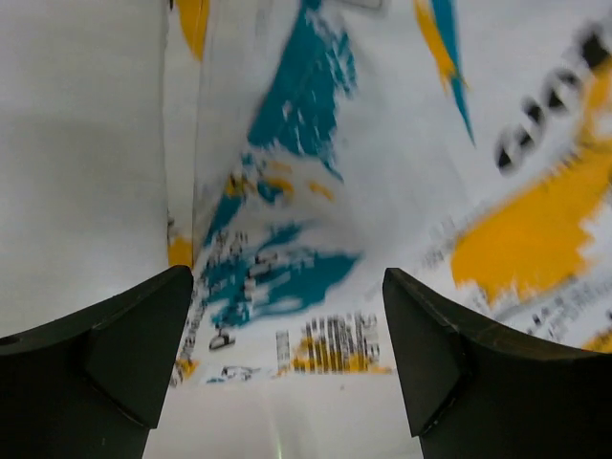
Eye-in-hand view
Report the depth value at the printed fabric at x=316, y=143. 16.8 cm
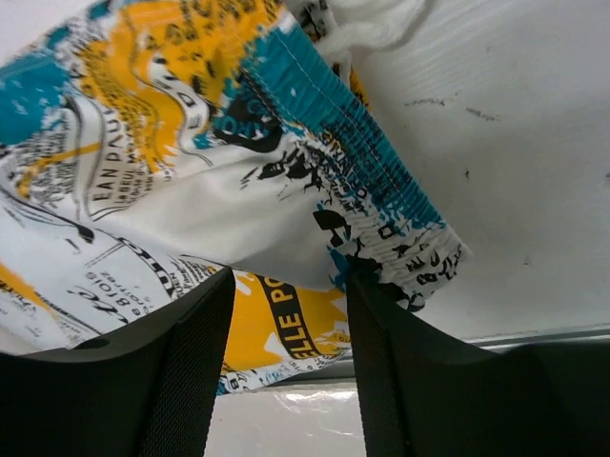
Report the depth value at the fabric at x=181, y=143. 15.2 cm
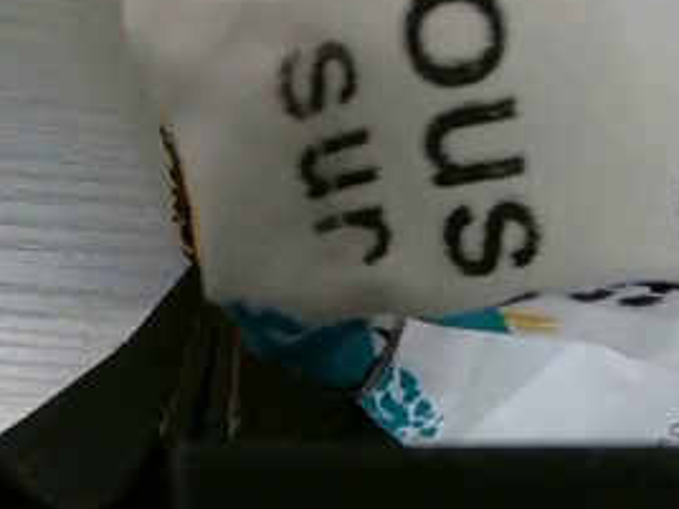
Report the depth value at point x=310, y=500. 3.3 cm
